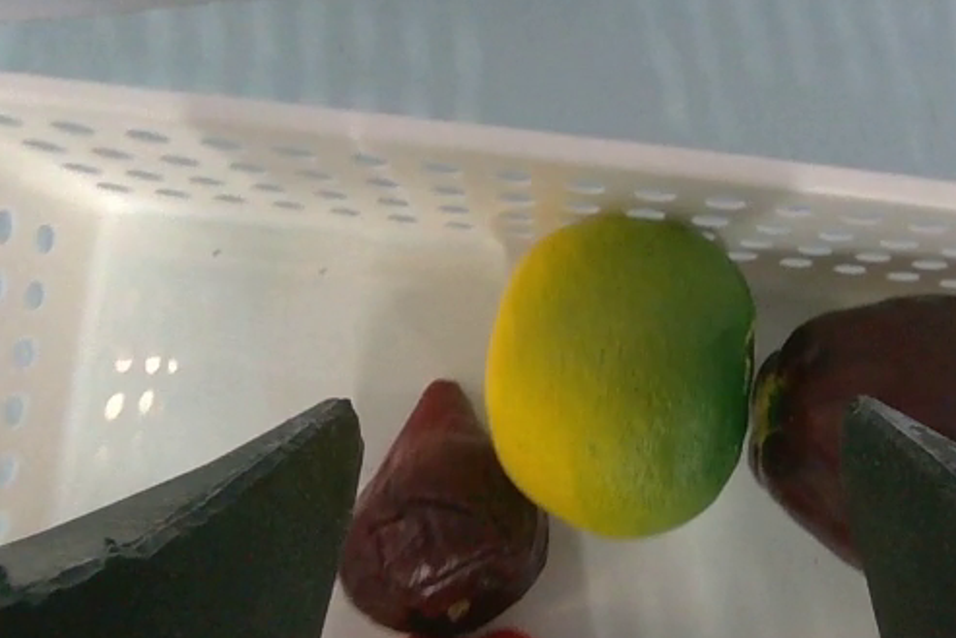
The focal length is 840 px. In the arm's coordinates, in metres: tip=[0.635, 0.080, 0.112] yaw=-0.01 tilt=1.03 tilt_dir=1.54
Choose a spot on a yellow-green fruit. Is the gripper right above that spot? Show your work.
Yellow-green fruit: pixel (619, 361)
Where the gripper would land: (593, 420)
Error right in the image: about 0.005 m
Error up in the image: about 0.012 m
Image right, in the arm's axes = (cos(yaw), sin(yaw)) = (cos(-0.01), sin(-0.01)) = (1.000, -0.010)
Image up, in the arm's axes = (-sin(yaw), cos(yaw)) = (0.010, 1.000)
Move = error right * image right + error up * image up = 0.005 * (1.000, -0.010) + 0.012 * (0.010, 1.000) = (0.005, 0.012) m
New position = tip + move = (0.635, 0.080) + (0.005, 0.012) = (0.640, 0.092) m
Length of the move = sqrt(0.005^2 + 0.012^2) = 0.013 m
Lined up (within 0.02 m)? 0.013 < 0.02, so yes
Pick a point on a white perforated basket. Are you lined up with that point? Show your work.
White perforated basket: pixel (94, 268)
Where the gripper would land: (593, 420)
Error right in the image: about -0.137 m
Error up in the image: about 0.043 m
Image right, in the arm's axes = (cos(yaw), sin(yaw)) = (cos(-0.01), sin(-0.01)) = (1.000, -0.010)
Image up, in the arm's axes = (-sin(yaw), cos(yaw)) = (0.010, 1.000)
Move = error right * image right + error up * image up = -0.137 * (1.000, -0.010) + 0.043 * (0.010, 1.000) = (-0.137, 0.044) m
New position = tip + move = (0.635, 0.080) + (-0.137, 0.044) = (0.498, 0.124) m
Length of the move = sqrt((-0.137)^2 + 0.044^2) = 0.144 m
Lined up (within 0.02 m)? 0.144 >= 0.02, so no
